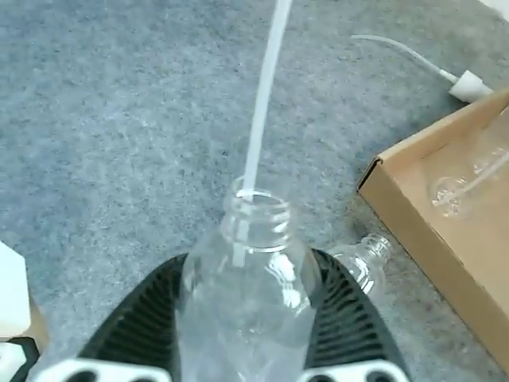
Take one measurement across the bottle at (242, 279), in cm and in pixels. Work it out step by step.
True size: about 4.4 cm
Opposite edges: (180, 279), (320, 279)
Size in pixels = 320 - 180 = 140 px
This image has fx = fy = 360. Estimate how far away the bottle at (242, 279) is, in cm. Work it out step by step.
Distance from the camera = focal length * true size / size in pixels = 360 * 4.4 / 140 = 11.3 cm
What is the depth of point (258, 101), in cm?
29.1
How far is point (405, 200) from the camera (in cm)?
21.9
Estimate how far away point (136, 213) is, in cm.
23.6
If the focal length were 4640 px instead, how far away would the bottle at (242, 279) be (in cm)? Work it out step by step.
Distance from the camera = focal length * true size / size in pixels = 4640 * 4.4 / 140 = 145.8 cm
